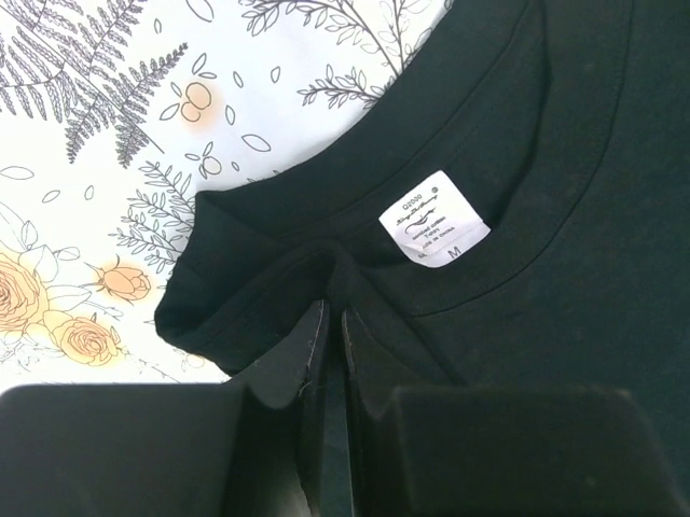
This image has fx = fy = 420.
The black fabric at pixel (550, 107) is the target; the vertical direction the small white label needs to travel in the image is up.
Looking at the image, the small white label is positioned relative to the floral cloth at pixel (140, 105) in this vertical direction: down.
If the robot picked up the small white label, it would carry it to the black fabric at pixel (550, 107) by moving it to the right in the frame.
Since the floral cloth at pixel (140, 105) won't move, the black fabric at pixel (550, 107) must go to the left in the image to meet it.
